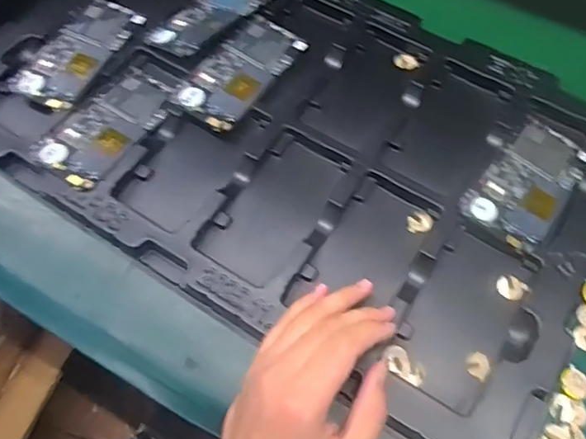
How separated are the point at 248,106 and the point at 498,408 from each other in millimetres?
308

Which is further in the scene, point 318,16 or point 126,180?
point 318,16

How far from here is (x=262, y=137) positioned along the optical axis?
452 mm

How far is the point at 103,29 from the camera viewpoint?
49.9cm

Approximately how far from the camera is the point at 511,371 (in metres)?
0.354

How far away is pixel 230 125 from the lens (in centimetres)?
45.3

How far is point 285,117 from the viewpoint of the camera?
1.505 feet

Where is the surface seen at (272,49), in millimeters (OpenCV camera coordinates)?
(-18, -157, 483)

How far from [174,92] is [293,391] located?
11.29 inches

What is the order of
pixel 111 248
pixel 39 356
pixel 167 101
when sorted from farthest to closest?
1. pixel 39 356
2. pixel 167 101
3. pixel 111 248

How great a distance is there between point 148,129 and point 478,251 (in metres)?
0.294

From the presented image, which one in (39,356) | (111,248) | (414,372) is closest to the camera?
(414,372)

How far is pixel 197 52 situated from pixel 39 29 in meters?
0.169

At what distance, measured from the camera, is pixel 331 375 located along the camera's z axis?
30.5 centimetres

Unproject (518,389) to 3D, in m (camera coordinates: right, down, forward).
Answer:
(0.152, 0.115, 0.347)

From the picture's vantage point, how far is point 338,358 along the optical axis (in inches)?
12.13

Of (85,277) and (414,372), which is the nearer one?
(414,372)

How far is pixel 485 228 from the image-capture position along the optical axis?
395 millimetres

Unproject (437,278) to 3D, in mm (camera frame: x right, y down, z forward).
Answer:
(112, 45, 399)

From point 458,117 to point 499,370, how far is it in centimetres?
21.7

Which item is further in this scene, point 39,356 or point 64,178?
point 39,356

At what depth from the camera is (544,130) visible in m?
0.438

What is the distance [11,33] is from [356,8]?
33.0 cm
